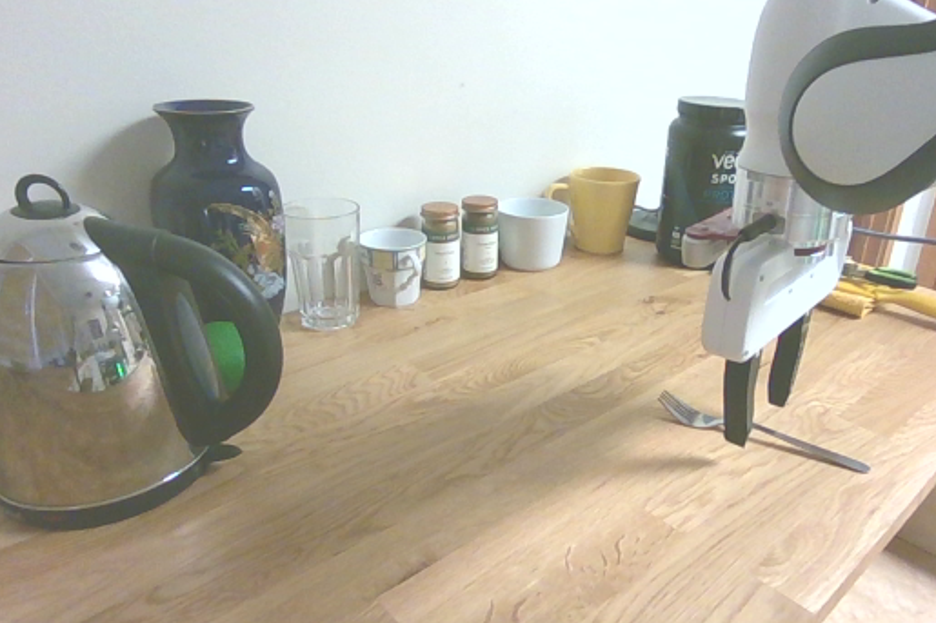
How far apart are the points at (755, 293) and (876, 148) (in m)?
0.146
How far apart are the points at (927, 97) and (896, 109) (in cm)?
1.4
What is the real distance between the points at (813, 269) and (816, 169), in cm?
19.8
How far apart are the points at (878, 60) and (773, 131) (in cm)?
13.8
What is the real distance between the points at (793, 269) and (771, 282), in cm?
4.0
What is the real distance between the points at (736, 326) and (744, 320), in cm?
0.6
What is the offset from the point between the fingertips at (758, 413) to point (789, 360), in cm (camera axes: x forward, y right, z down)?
0.0, 2.7, -4.7
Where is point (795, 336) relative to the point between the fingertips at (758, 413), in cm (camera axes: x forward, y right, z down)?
-1.1, 2.8, -6.8
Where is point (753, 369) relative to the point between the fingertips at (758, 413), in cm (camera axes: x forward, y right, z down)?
-6.8, -2.5, -4.3
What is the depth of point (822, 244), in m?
0.539
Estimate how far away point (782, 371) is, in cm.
63.1
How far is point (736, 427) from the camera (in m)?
0.596
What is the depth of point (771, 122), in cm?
49.5
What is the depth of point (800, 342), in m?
0.622
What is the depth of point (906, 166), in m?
0.365
